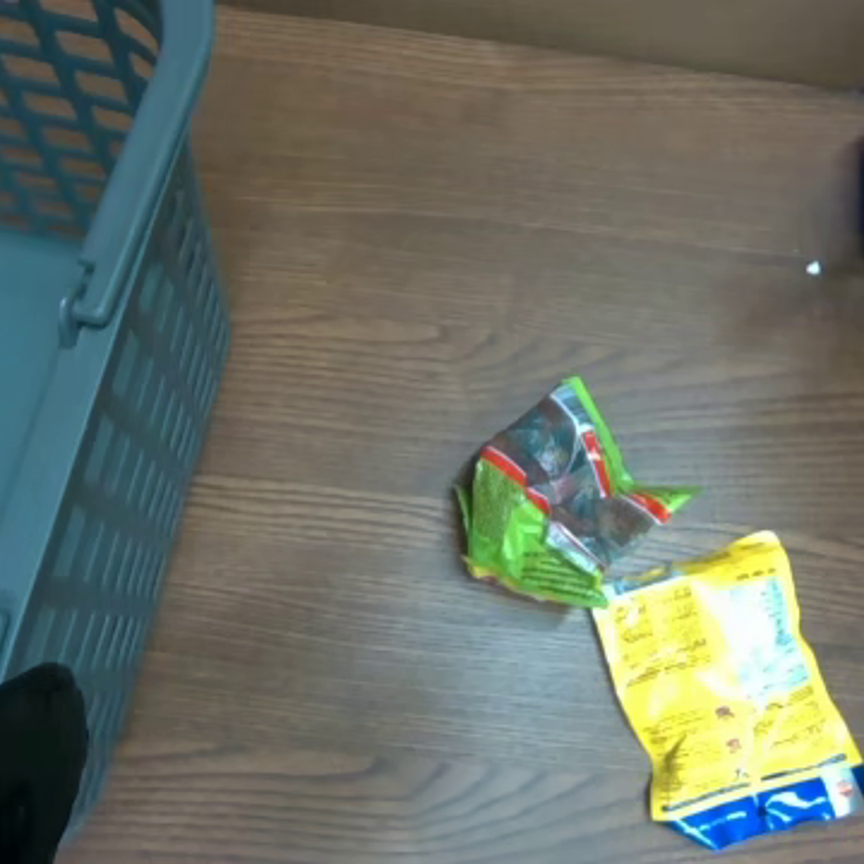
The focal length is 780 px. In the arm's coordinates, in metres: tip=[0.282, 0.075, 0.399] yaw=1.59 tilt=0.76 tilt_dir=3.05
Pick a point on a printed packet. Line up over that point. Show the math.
Printed packet: pixel (733, 716)
Spot straight below the gripper: (412, 683)
Offset right in the image ≈ 0.197 m
Offset up in the image ≈ -0.019 m
Image right, in the arm's axes = (cos(yaw), sin(yaw)) = (cos(1.59), sin(1.59)) = (-0.019, 1.000)
Image up, in the arm's axes = (-sin(yaw), cos(yaw)) = (-1.000, -0.019)
Move = offset right · image right + offset up · image up = 0.197 · (-0.019, 1.000) + (-0.019) · (-1.000, -0.019) = (0.015, 0.197) m
New position = tip + move = (0.282, 0.075) + (0.015, 0.197) = (0.297, 0.272) m
Distance to move = √(0.015² + 0.197²) = 0.198 m
Lined up to begin with (within 0.02 m)? 0.198 ≥ 0.02, so no
